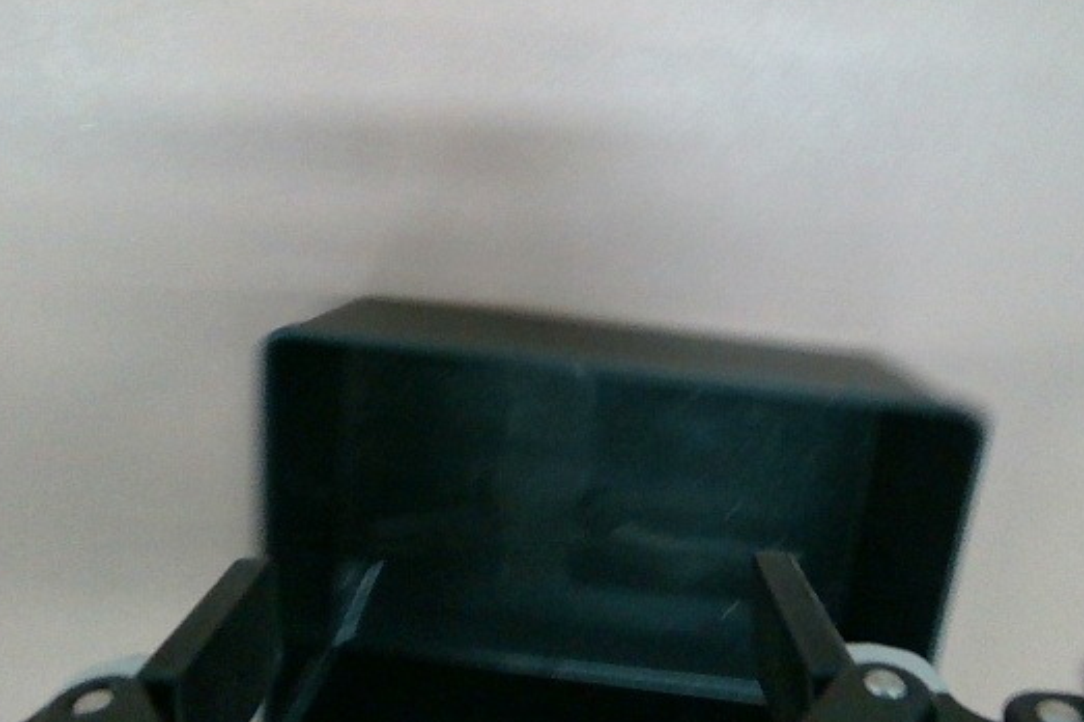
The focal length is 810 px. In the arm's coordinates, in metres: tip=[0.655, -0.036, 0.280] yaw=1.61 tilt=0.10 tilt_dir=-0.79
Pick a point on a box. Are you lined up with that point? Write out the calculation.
Box: pixel (606, 501)
Where the gripper would land: (583, 287)
Error right in the picture ≈ 0.012 m
Error up in the picture ≈ -0.127 m
Picture right, in the arm's axes = (cos(yaw), sin(yaw)) = (cos(1.61), sin(1.61)) = (-0.039, 0.999)
Picture up, in the arm's axes = (-sin(yaw), cos(yaw)) = (-0.999, -0.039)
Move = error right * picture right + error up * picture up = 0.012 * (-0.039, 0.999) + (-0.127) * (-0.999, -0.039) = (0.126, 0.017) m
New position = tip + move = (0.655, -0.036) + (0.126, 0.017) = (0.781, -0.019) m
Distance to move = sqrt(0.126^2 + 0.017^2) = 0.127 m
Lined up (within 0.02 m)? 0.127 >= 0.02, so no
